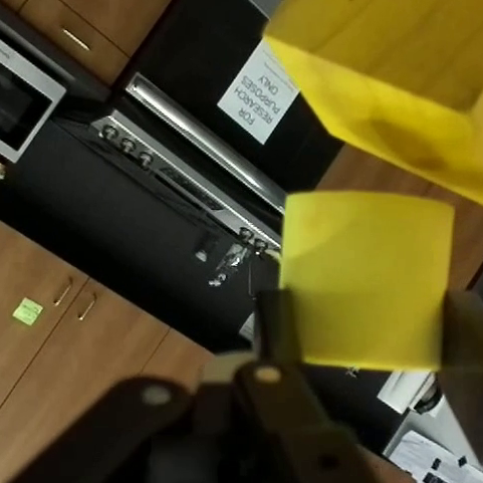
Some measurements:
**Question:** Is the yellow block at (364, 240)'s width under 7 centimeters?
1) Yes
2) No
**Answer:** 1

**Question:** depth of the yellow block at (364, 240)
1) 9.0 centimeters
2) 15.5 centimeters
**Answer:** 2

